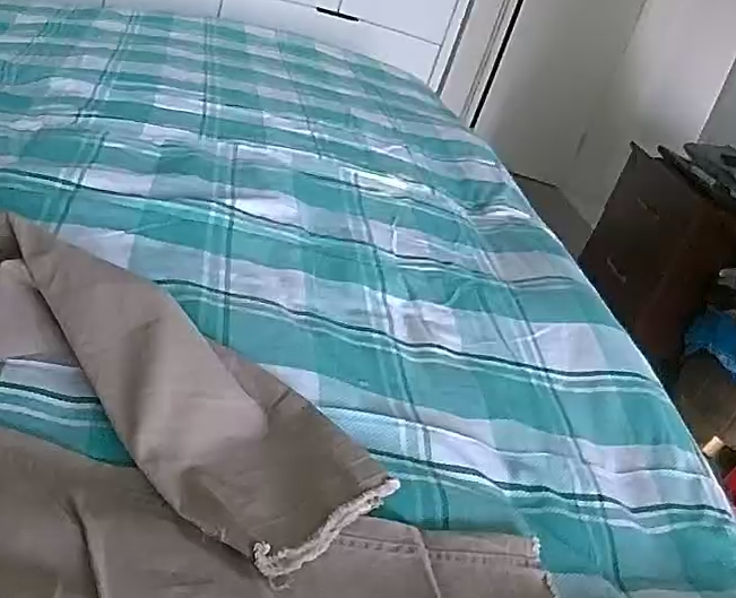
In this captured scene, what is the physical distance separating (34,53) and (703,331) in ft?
5.638

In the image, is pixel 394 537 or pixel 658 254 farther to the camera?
pixel 658 254

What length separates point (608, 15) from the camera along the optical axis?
281.1 cm

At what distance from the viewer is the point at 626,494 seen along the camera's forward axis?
0.615 metres

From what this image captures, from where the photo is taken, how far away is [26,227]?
537 mm

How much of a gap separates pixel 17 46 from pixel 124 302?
37.76 inches

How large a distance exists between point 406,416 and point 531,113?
268.7 cm

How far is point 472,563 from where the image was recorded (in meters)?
0.466

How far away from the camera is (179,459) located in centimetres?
44.7

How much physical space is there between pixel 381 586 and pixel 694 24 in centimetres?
299.5

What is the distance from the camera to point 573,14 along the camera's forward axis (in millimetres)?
2778

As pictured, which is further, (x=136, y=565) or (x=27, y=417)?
(x=27, y=417)

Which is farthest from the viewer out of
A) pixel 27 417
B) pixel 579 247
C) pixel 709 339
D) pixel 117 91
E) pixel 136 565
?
pixel 579 247

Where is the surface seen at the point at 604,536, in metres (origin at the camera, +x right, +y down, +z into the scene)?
(0.214, 0.189, 0.561)

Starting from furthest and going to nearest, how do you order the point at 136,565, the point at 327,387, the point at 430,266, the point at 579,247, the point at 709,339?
the point at 579,247, the point at 709,339, the point at 430,266, the point at 327,387, the point at 136,565

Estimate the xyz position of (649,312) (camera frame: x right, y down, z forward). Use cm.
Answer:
(79.8, -0.6, 186.9)

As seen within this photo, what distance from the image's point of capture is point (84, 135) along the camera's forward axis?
869 mm

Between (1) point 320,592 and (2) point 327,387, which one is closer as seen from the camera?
(1) point 320,592

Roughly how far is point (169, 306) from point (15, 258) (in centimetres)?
16.0

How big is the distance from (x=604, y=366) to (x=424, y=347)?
0.220 meters

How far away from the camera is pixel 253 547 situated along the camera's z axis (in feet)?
1.292

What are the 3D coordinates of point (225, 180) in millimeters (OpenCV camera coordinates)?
(-169, -151, 855)

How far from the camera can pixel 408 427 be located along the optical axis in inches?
22.95
